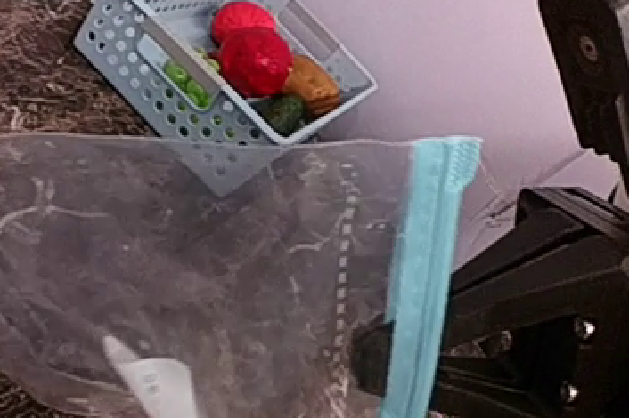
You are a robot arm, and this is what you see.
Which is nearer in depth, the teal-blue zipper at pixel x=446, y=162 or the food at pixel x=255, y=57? The teal-blue zipper.
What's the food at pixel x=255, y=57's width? Roughly 7.2 cm.
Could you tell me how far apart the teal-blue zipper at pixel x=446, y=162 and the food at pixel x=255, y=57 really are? Roughly 47.1 cm.
